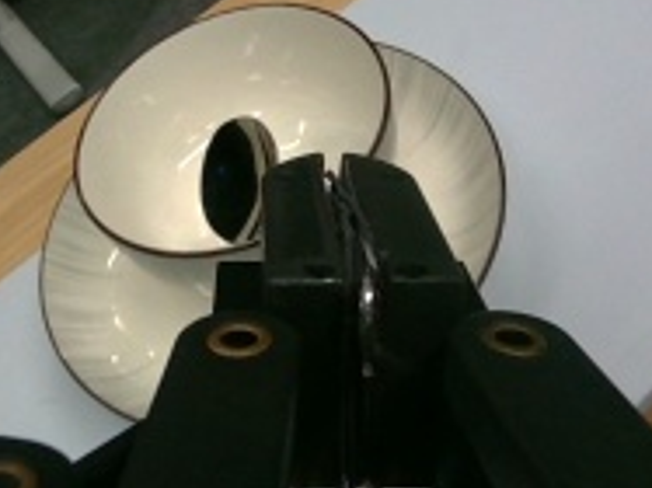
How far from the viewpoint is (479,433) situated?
7.0 cm

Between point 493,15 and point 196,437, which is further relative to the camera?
point 493,15

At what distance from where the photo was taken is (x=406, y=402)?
0.085m

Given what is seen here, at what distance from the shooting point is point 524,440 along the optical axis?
64 mm

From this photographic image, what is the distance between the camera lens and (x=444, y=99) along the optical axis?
0.295 metres

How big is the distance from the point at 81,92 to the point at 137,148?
125.5 cm

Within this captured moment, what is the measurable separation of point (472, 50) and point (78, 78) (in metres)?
1.282

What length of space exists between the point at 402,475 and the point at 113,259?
0.789ft

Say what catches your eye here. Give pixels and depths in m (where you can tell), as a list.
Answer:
- saucer (448, 151): 0.292 m
- cup (228, 127)

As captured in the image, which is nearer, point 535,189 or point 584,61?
point 535,189

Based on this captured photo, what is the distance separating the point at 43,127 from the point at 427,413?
146.8 centimetres

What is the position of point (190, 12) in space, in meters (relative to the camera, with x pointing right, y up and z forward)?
(-0.277, 0.472, 1.496)

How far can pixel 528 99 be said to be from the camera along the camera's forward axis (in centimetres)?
32.2

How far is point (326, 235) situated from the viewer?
9.4 cm

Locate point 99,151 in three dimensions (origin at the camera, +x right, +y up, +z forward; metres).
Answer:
(-0.083, 0.034, 0.269)

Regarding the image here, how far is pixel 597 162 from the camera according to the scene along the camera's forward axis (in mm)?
296

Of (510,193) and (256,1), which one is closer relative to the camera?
(510,193)

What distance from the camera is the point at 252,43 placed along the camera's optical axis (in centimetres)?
28.7
